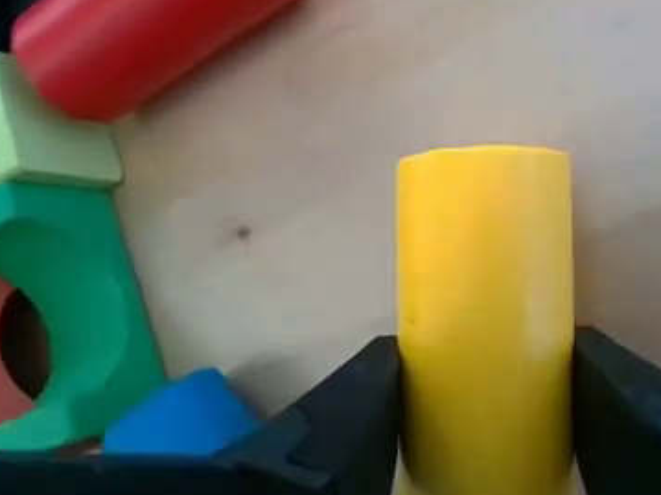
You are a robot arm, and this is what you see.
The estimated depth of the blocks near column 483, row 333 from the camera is 0.089 metres.
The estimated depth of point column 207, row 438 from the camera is 0.126 metres.
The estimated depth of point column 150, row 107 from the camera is 0.168 metres.
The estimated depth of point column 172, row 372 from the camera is 0.165 metres.
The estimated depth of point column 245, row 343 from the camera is 0.153 metres.
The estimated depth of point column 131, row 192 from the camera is 0.172 metres.
